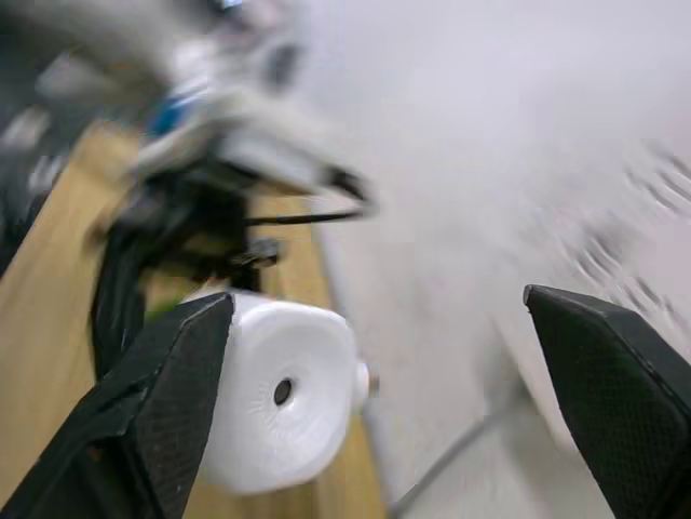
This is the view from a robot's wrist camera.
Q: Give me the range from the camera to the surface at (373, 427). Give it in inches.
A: 15.0
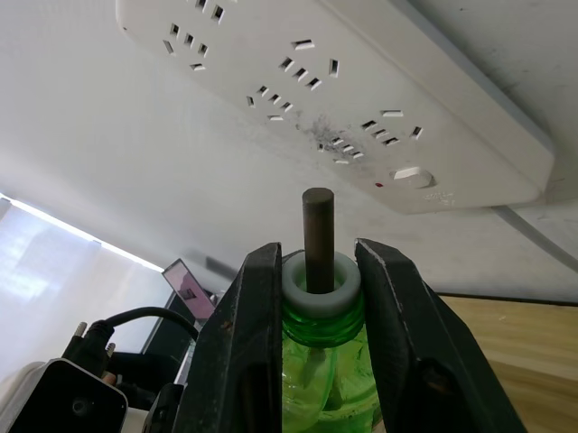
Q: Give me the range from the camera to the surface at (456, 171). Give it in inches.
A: 6.1
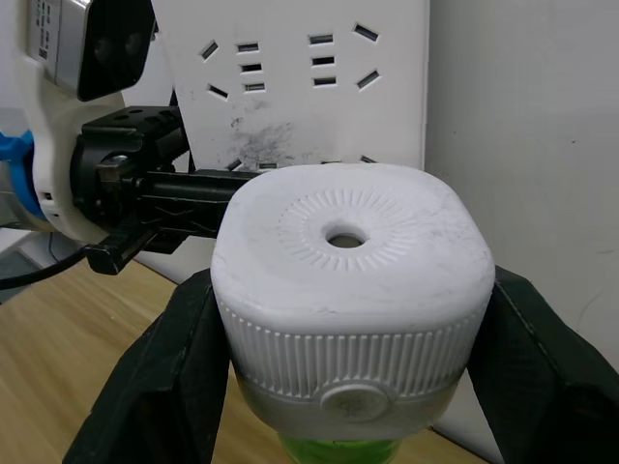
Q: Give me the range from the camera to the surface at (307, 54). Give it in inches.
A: 4.3
